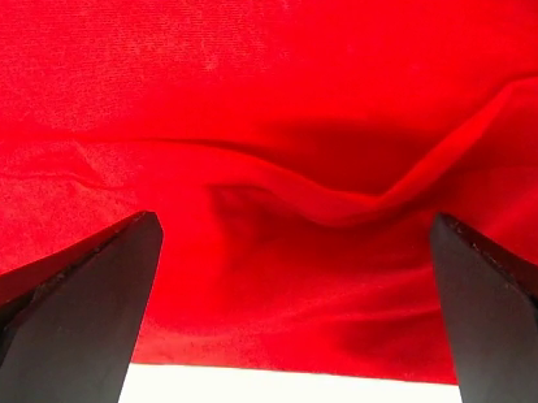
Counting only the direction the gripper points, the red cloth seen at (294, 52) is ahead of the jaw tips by 3.9 cm.
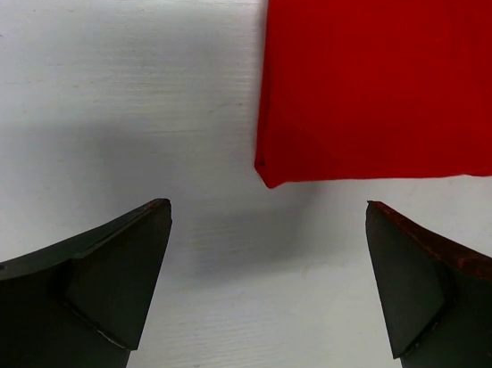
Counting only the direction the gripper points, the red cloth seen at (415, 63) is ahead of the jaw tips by 6.1 cm.
